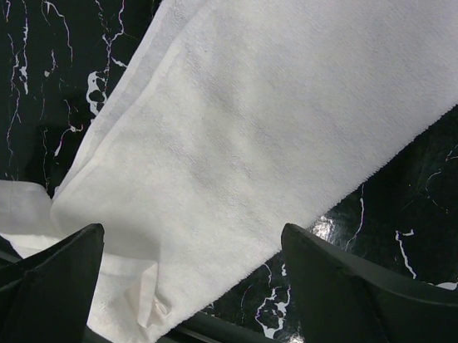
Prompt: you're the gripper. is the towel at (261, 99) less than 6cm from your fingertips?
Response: No

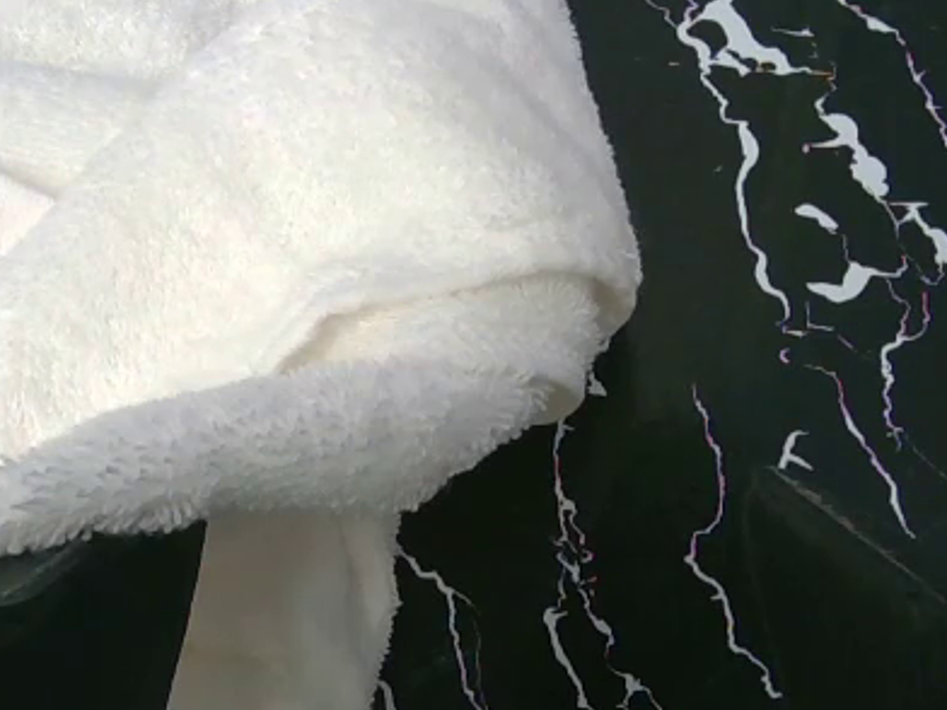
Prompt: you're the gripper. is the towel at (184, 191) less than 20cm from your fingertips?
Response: Yes

